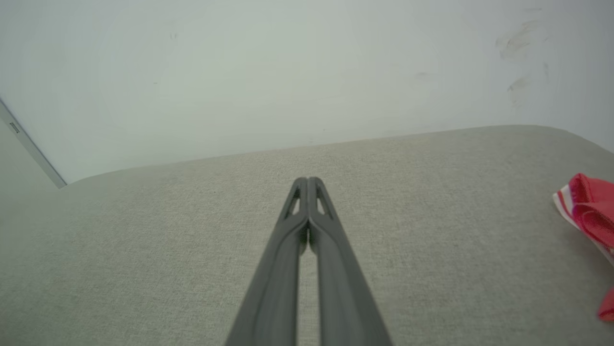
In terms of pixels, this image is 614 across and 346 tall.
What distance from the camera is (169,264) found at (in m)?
0.25

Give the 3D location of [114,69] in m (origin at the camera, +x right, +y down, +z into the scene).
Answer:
(-0.497, -0.265, 0.594)

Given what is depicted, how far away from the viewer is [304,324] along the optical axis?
0.17m

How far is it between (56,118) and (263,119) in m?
0.68

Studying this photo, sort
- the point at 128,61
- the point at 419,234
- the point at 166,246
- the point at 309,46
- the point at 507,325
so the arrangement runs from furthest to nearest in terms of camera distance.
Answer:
1. the point at 128,61
2. the point at 309,46
3. the point at 166,246
4. the point at 419,234
5. the point at 507,325

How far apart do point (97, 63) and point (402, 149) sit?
0.77m

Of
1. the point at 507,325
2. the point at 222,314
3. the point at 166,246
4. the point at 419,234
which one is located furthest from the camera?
the point at 166,246

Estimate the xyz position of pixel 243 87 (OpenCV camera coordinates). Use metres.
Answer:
(-0.150, -0.204, 0.572)

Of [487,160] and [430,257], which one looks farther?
[487,160]

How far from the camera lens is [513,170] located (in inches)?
10.83

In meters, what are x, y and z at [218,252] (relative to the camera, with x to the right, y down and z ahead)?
(-0.092, 0.086, 0.247)

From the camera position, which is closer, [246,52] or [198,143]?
[246,52]

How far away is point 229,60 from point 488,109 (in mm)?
609

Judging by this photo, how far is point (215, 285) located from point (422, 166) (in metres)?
0.28

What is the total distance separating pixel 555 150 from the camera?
301 millimetres

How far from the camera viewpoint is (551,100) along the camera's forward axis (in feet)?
1.64

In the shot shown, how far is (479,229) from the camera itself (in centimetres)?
21.3

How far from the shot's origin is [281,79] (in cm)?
55.1

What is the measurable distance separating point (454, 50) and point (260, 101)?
0.44 m

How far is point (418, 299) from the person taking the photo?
17.3 centimetres

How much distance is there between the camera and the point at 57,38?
568mm

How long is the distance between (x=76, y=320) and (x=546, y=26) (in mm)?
846

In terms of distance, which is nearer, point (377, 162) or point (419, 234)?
point (419, 234)
